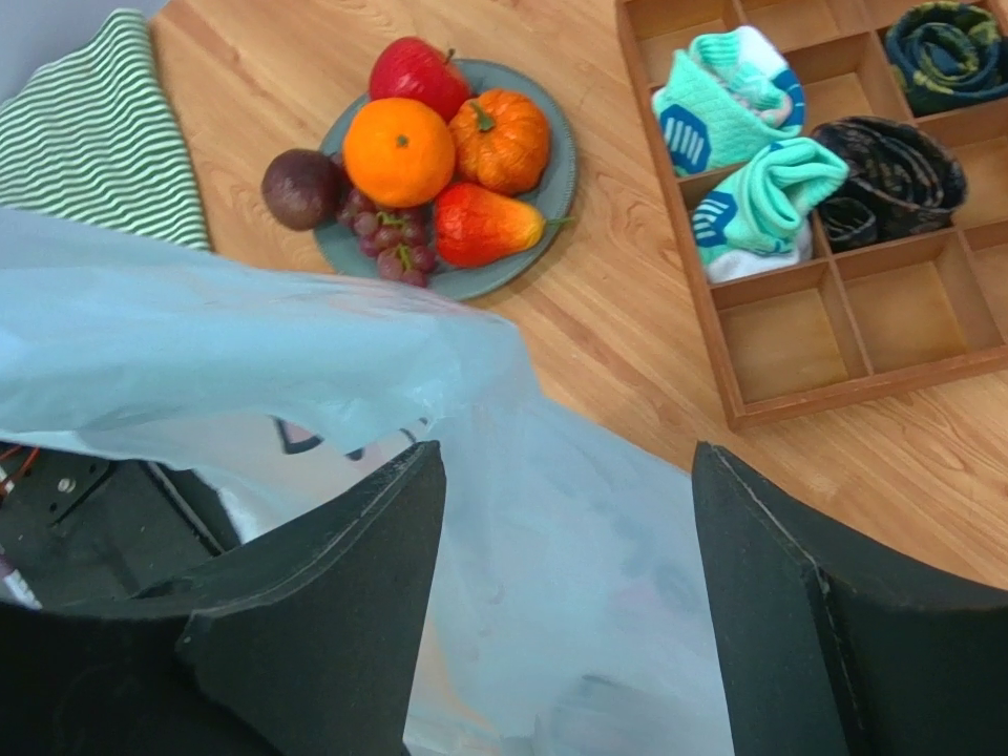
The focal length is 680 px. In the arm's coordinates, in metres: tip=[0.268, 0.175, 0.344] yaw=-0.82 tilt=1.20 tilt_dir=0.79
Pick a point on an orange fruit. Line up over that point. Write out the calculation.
Orange fruit: at (397, 140)
Where the gripper would land: (625, 548)
Gap right in the picture ≈ -0.139 m
Gap up in the picture ≈ 0.258 m
Picture right, in the arm's axes = (cos(yaw), sin(yaw)) = (cos(-0.82), sin(-0.82)) = (0.682, -0.731)
Picture up, in the arm's axes = (-sin(yaw), cos(yaw)) = (0.731, 0.682)
Move = gap right · picture right + gap up · picture up = -0.139 · (0.682, -0.731) + 0.258 · (0.731, 0.682) = (0.094, 0.278) m
Goal = tip + move = (0.268, 0.175) + (0.094, 0.278) = (0.362, 0.453) m
Distance to move = √(0.094² + 0.278²) = 0.293 m
Lined up before the move (within 0.02 m)? 0.293 ≥ 0.02, so no
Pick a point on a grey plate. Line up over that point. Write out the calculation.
Grey plate: at (458, 281)
Where the gripper would land: (625, 548)
Gap right in the picture ≈ -0.120 m
Gap up in the picture ≈ 0.197 m
Picture right, in the arm's axes = (cos(yaw), sin(yaw)) = (cos(-0.82), sin(-0.82)) = (0.682, -0.731)
Picture up, in the arm's axes = (-sin(yaw), cos(yaw)) = (0.731, 0.682)
Move = gap right · picture right + gap up · picture up = -0.120 · (0.682, -0.731) + 0.197 · (0.731, 0.682) = (0.062, 0.222) m
Goal = tip + move = (0.268, 0.175) + (0.062, 0.222) = (0.330, 0.397) m
Distance to move = √(0.062² + 0.222²) = 0.230 m
Lined up before the move (within 0.02 m)? 0.230 ≥ 0.02, so no
